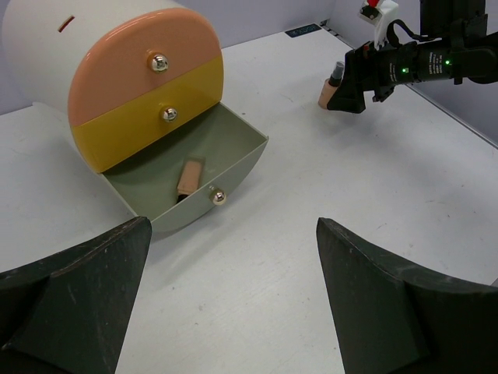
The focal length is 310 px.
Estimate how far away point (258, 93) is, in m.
0.650
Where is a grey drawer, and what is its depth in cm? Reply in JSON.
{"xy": [148, 175], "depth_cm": 47.0}
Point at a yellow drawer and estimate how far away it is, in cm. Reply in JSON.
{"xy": [148, 117], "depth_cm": 38.1}
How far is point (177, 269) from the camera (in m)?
0.420
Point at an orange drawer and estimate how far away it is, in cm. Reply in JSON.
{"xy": [132, 58], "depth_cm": 31.3}
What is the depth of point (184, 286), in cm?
40.8
